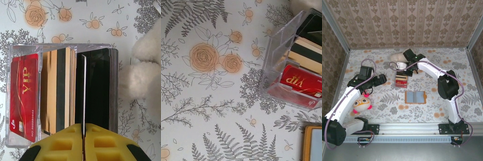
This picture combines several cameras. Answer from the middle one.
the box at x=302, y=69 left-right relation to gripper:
Right.
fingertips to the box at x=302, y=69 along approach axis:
15.3 centimetres.
